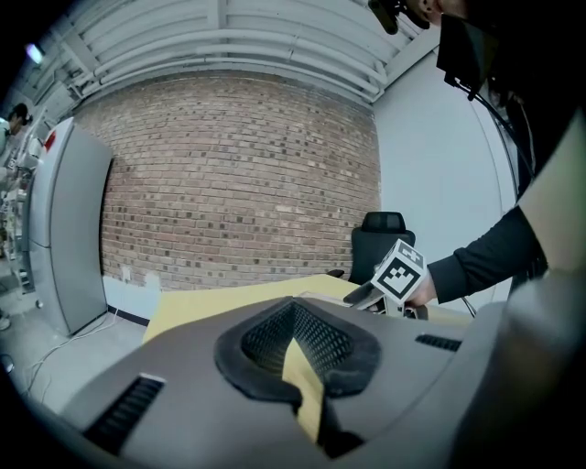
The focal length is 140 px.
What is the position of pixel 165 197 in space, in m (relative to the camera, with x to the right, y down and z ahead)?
(-0.955, -0.263, 0.810)

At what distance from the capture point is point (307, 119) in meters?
1.080

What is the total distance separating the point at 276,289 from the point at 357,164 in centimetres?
137.0

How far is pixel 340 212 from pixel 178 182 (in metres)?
1.341

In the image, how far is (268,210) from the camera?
101.9 cm

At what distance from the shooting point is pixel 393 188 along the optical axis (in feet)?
3.899

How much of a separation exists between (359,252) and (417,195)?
736 millimetres

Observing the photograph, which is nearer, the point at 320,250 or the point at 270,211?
the point at 270,211

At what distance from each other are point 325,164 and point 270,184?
1.734 feet

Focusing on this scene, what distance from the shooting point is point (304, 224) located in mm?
1094

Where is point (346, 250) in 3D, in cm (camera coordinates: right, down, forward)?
(49.6, 16.7, 120.7)

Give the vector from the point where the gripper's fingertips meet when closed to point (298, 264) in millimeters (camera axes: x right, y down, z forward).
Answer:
(39, 203, 980)

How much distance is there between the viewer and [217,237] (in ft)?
3.045

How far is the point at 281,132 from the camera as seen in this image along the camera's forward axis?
1.023m

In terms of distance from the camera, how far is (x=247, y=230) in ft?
3.227

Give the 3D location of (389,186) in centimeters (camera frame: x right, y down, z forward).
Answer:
(101.5, -47.9, 123.0)

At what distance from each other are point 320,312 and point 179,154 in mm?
1338

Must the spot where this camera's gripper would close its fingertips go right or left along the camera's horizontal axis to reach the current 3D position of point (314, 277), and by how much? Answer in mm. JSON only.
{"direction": "right", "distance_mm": 90}

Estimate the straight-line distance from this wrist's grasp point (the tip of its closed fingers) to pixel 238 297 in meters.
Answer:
0.311

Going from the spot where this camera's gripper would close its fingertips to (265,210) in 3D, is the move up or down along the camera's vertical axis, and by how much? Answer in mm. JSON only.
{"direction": "up", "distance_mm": 219}

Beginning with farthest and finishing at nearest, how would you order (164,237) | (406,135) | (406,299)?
(406,135), (164,237), (406,299)

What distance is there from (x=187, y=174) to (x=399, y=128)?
2.024 m

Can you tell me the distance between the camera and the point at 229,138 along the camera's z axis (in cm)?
91.8

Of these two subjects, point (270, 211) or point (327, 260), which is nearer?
point (270, 211)

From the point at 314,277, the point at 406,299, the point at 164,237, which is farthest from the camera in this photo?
the point at 164,237

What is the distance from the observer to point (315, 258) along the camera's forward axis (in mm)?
1127

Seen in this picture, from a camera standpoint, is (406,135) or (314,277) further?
(406,135)
